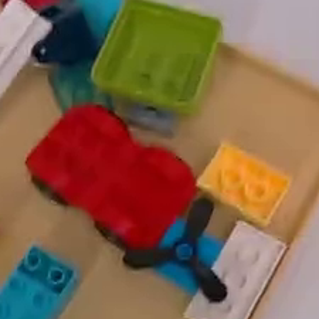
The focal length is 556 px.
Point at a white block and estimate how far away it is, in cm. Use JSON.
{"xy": [237, 281], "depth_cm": 31.7}
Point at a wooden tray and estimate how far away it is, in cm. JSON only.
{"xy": [299, 108], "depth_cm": 36.7}
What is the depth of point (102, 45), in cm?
32.6
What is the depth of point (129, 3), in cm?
34.1
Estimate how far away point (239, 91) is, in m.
0.370
